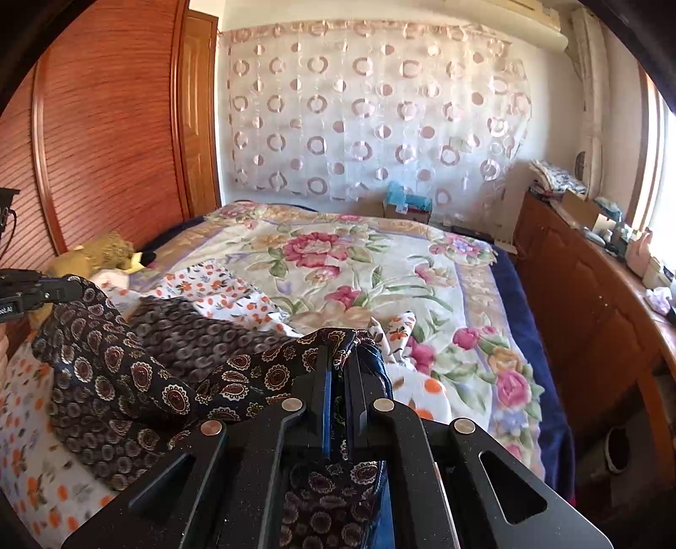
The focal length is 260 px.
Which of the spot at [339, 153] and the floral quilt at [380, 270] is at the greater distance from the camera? the spot at [339, 153]
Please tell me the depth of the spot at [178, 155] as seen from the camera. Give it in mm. 936 mm
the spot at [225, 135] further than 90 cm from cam yep
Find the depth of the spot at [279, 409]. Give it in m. 0.073 m
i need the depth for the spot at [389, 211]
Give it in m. 1.621 m
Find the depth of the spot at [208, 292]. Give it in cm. 70.5 cm
